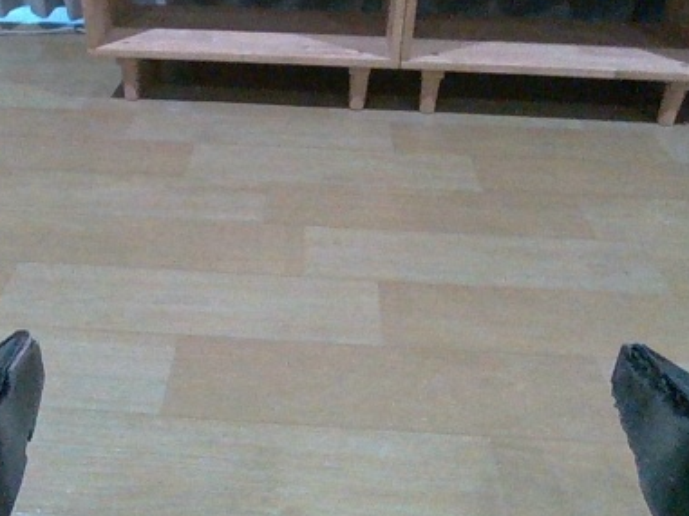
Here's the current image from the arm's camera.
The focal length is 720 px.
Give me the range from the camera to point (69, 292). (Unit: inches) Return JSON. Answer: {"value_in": 35.0}
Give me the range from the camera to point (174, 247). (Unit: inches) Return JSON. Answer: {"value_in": 38.8}
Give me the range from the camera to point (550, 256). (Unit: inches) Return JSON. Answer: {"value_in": 41.3}
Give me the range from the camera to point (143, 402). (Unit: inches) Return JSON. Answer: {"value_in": 29.8}
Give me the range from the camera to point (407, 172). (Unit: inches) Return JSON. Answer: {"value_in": 47.8}
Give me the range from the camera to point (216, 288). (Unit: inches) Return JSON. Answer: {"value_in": 36.3}
